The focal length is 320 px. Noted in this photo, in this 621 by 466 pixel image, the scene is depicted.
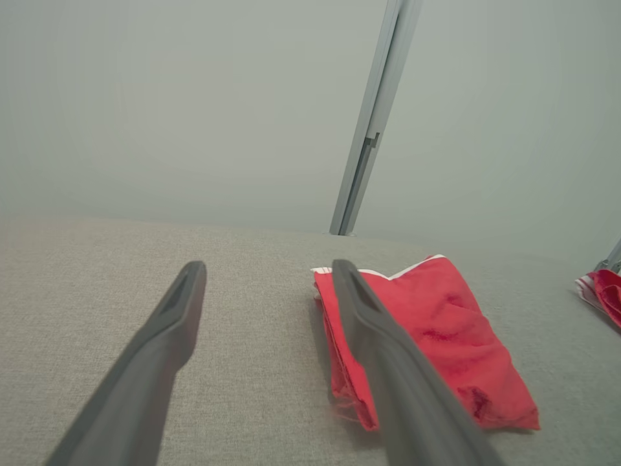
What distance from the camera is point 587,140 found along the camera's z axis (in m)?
0.91

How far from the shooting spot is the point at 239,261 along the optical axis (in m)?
0.36

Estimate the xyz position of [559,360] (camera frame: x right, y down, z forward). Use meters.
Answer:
(0.242, 0.125, 0.323)

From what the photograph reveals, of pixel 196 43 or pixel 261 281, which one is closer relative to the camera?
pixel 261 281

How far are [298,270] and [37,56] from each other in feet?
1.96

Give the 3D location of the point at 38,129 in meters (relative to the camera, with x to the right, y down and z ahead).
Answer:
(-0.518, -0.201, 0.548)

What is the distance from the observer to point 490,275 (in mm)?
481

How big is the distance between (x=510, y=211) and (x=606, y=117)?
12.77 inches

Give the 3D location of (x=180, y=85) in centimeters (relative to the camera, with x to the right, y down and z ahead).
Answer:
(-25.1, -28.5, 59.8)

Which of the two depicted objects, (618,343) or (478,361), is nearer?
(478,361)

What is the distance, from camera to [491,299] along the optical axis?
407 mm

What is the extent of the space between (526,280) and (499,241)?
0.56 meters

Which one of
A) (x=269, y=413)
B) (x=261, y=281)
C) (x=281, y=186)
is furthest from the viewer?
(x=281, y=186)

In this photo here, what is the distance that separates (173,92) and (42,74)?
22.8 cm

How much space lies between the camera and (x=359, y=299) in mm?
84

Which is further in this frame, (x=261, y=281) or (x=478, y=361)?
(x=261, y=281)

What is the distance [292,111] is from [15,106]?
529 millimetres

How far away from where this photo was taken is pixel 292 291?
329 millimetres

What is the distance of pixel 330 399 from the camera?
22.6 centimetres

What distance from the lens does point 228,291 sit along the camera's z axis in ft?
1.01

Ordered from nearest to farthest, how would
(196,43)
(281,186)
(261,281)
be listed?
1. (261,281)
2. (196,43)
3. (281,186)

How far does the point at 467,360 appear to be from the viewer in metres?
0.24

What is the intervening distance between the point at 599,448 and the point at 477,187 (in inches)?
29.31
